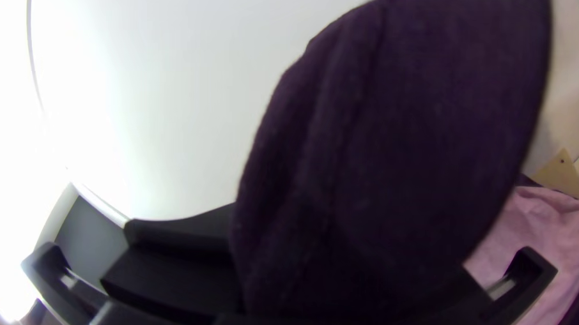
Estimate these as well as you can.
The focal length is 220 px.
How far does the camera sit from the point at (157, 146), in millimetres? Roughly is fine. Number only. 459
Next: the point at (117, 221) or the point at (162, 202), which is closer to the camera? point at (162, 202)
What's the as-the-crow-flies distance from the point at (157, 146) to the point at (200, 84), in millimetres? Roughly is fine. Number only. 234
